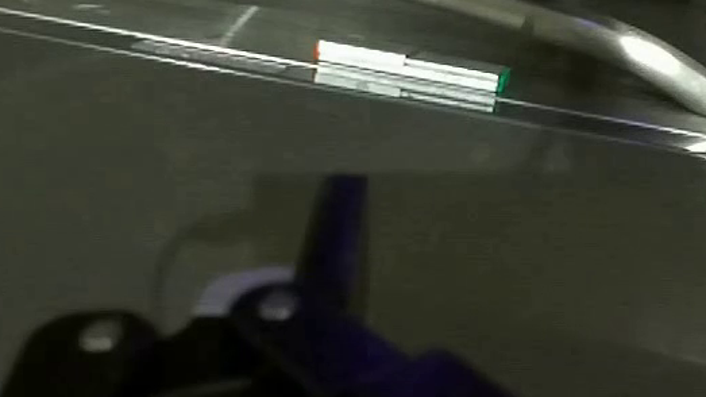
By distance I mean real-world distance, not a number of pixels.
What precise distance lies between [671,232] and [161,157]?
0.245 m

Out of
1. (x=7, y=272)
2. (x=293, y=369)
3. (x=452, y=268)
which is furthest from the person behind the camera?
(x=7, y=272)

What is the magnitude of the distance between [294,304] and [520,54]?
0.446m

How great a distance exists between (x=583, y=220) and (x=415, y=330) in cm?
9.8

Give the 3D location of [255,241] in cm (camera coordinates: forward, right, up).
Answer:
(49.2, -4.6, -2.0)

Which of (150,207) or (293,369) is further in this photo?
(150,207)

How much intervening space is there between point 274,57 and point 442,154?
0.349ft

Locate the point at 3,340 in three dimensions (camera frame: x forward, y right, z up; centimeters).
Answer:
(54.8, -18.1, -7.3)

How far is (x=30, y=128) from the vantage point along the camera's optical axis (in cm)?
51.0

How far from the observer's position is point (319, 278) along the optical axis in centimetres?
12.7

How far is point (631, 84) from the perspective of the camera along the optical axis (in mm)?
525

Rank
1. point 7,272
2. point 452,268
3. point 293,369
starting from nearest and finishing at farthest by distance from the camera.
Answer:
point 293,369, point 452,268, point 7,272

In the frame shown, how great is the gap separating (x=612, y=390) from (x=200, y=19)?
0.292 metres

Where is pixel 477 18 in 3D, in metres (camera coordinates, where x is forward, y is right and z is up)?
(0.573, 0.073, 0.106)

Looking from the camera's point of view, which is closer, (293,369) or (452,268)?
(293,369)

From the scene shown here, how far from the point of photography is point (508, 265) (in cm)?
45.6

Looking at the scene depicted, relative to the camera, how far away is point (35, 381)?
0.106 meters

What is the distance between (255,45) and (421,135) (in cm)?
11.1

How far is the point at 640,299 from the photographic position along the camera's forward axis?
44.2 cm

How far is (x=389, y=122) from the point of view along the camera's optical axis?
0.455m

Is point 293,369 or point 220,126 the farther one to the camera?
point 220,126

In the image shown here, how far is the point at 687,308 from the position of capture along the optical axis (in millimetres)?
437

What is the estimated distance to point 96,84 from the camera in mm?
494
